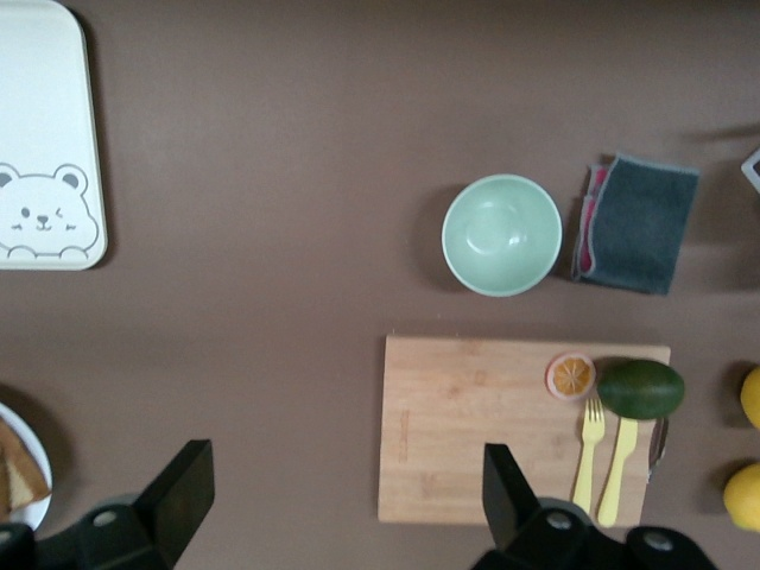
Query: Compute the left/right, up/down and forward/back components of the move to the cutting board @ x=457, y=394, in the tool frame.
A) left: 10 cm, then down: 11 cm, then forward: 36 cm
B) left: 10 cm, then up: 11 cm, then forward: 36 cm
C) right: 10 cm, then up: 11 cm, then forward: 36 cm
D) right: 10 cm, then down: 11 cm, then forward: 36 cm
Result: D)
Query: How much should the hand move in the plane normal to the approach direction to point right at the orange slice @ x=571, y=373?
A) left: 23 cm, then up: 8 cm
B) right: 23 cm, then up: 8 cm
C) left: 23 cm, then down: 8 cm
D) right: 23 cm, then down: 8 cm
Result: D)
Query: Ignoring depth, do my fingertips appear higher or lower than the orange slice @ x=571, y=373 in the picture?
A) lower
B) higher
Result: A)
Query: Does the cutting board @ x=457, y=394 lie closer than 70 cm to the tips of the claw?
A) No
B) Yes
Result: B)
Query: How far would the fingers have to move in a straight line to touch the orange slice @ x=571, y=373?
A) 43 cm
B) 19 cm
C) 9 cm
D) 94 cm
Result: A)
